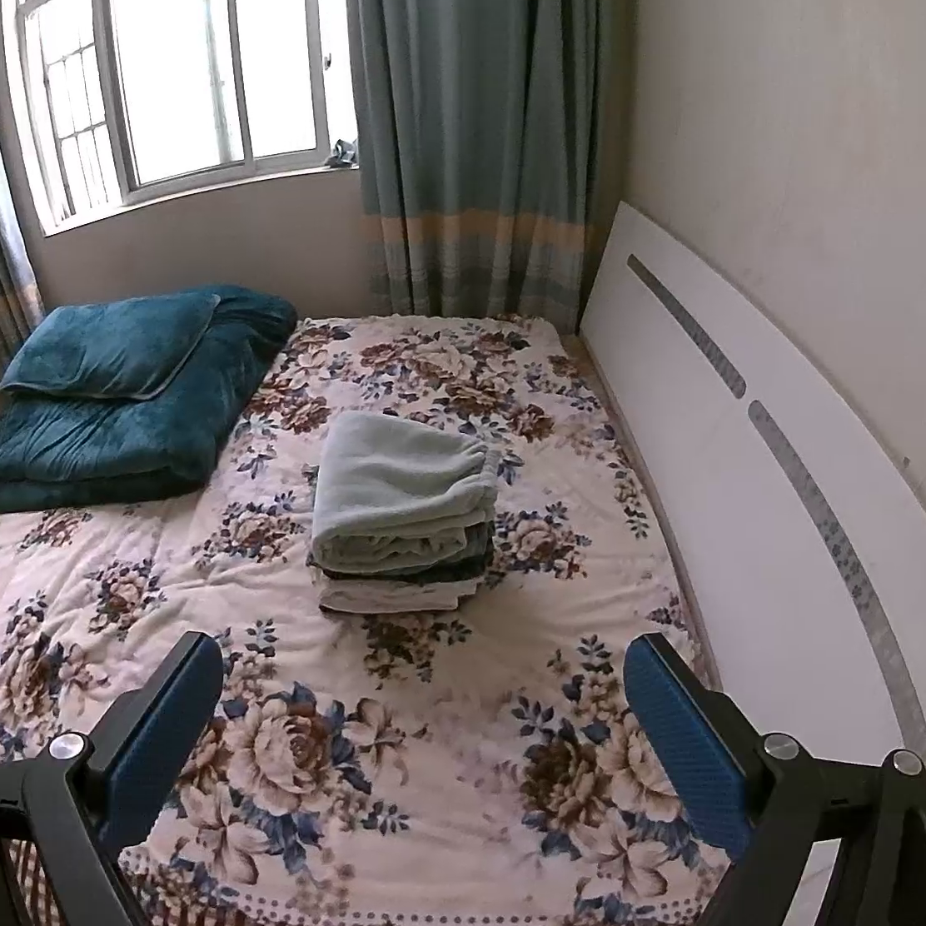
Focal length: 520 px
1. Which direction must the white headboard at pixel (848, 635) be moved, horizontally, to be centred in the photograph?
left
2. The teal cloth at pixel (399, 496) is where the white headboard at pixel (848, 635) has to end up. Which way does it move, left or right?
left
3. For reaching the white headboard at pixel (848, 635), does the teal cloth at pixel (399, 496) go up or down in the picture?
down
4. Hey, quick question: would the teal cloth at pixel (399, 496) be narrow enough for the gripper if the fingers open to 0.18 meters? (yes/no)
no
